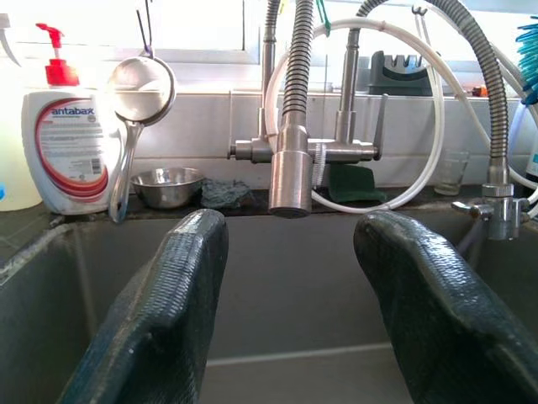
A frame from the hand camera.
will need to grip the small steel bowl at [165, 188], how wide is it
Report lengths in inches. 3.0 inches
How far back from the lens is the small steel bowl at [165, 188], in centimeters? 38.5 centimeters
